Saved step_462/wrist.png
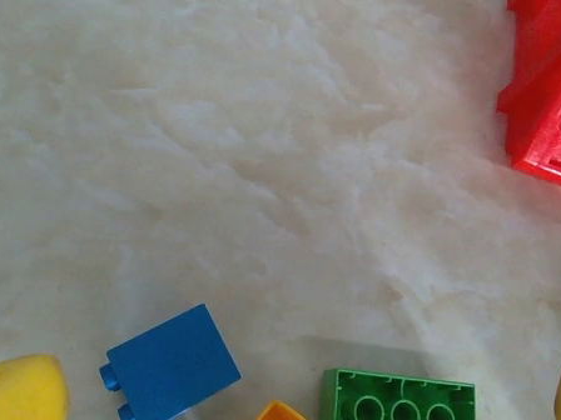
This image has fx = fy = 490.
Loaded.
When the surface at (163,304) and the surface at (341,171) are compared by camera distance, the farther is the surface at (341,171).
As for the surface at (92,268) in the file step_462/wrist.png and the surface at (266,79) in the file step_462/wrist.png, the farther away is the surface at (266,79) in the file step_462/wrist.png.
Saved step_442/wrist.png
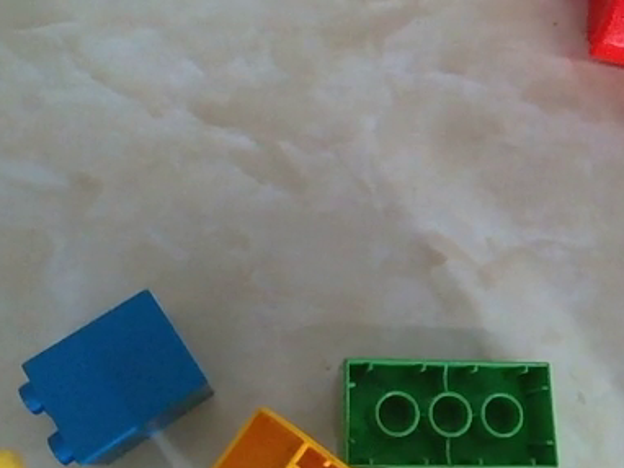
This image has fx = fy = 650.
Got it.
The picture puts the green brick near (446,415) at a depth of 7.6 inches.
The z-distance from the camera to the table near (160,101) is 9.4 inches.
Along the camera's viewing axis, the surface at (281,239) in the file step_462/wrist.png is 9.5 inches out.
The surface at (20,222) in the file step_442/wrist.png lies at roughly 8.6 inches from the camera.
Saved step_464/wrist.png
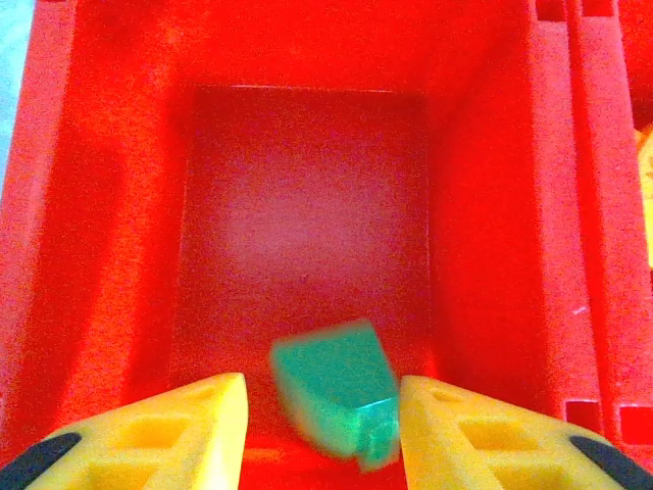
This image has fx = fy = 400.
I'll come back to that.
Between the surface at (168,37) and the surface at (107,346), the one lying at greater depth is the surface at (168,37).
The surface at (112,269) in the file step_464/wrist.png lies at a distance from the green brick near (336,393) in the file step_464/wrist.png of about 2.7 inches.
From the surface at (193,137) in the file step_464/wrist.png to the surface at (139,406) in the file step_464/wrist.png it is 4.6 inches.
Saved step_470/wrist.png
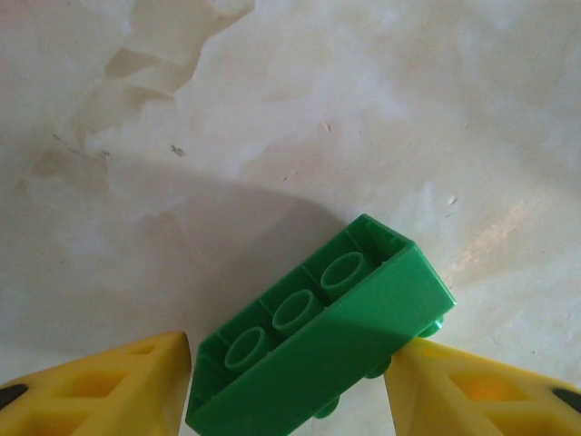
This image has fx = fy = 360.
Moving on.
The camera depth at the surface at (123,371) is 2.8 inches.
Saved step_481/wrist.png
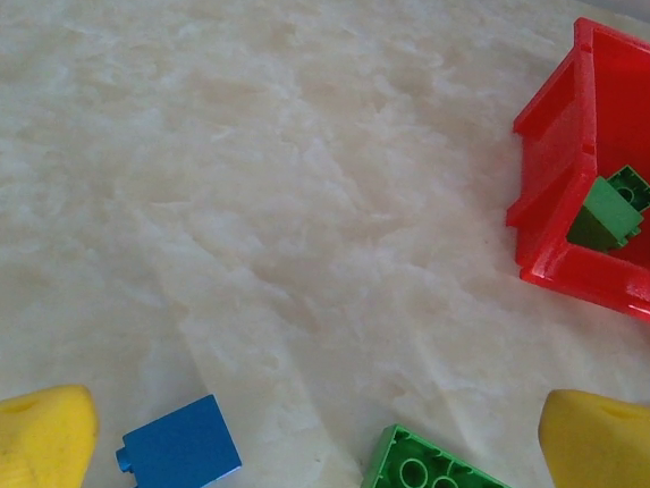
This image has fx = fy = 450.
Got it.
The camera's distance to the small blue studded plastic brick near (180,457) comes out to 6.8 inches.
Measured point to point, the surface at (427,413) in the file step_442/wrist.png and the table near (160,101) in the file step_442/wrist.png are 5.7 inches apart.
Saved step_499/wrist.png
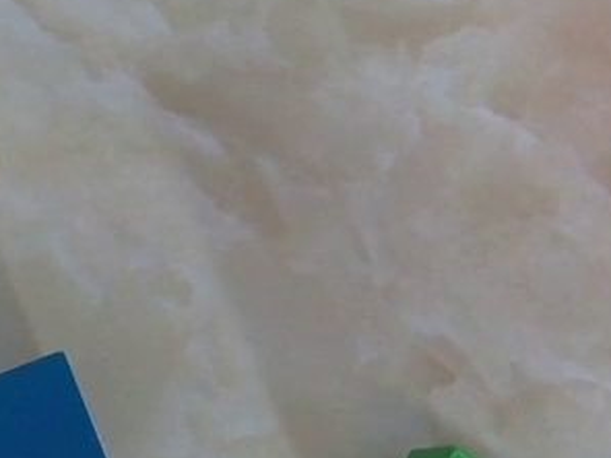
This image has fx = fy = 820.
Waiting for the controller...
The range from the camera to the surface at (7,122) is 7.2 inches.
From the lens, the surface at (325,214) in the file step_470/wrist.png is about 4.2 inches away.
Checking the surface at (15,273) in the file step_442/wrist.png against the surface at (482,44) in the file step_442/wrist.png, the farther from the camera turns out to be the surface at (482,44) in the file step_442/wrist.png.
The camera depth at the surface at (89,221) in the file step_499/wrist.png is 7.2 inches.
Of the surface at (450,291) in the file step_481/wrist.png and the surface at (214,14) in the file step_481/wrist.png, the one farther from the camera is the surface at (214,14) in the file step_481/wrist.png.
